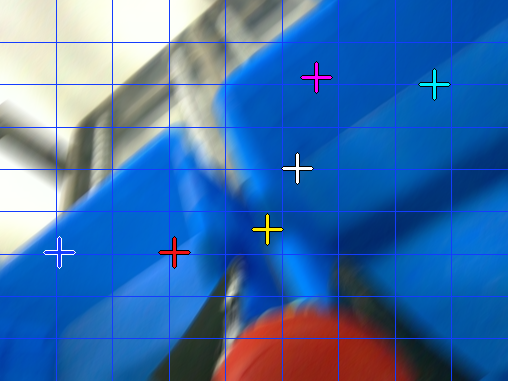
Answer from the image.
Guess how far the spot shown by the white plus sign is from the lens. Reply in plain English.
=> About 41.2 centimetres from the camera.
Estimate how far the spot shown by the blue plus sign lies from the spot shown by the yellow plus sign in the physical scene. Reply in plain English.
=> Roughly 31.7 centimetres in a straight line.
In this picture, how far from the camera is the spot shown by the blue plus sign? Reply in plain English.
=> Roughly 39.0 centimetres.
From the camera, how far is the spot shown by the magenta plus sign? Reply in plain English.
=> 32.7 centimetres or so.
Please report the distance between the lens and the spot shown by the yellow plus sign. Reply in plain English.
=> It's 20.3 centimetres away.
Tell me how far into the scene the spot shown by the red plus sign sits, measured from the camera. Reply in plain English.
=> It's roughly 46.1 centimetres from the lens.
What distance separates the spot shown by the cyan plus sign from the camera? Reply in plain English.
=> I'd estimate 37.3 centimetres.
